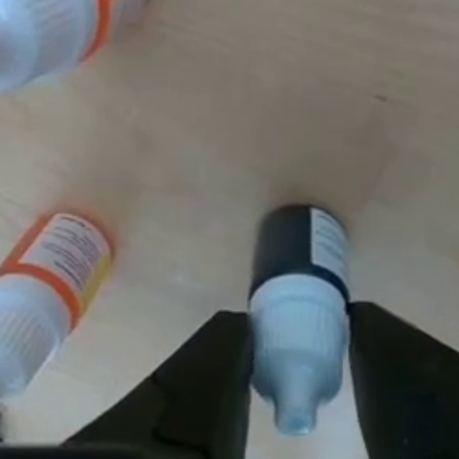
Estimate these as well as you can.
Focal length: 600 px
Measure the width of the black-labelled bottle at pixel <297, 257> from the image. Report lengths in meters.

0.015

